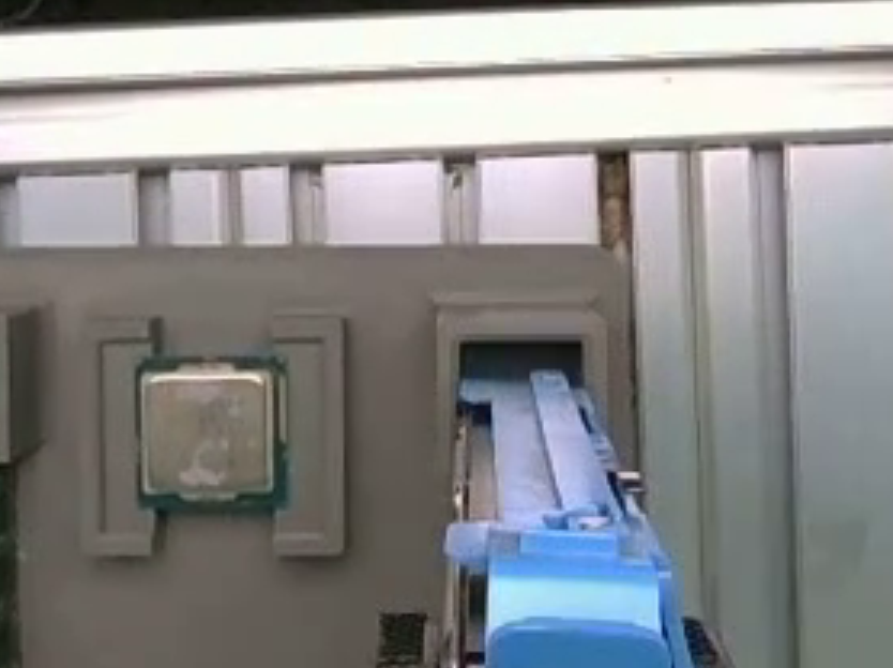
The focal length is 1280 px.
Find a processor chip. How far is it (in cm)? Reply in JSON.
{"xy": [210, 451], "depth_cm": 31.2}
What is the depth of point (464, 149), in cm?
33.1
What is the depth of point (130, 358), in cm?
31.6
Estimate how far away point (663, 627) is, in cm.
13.5
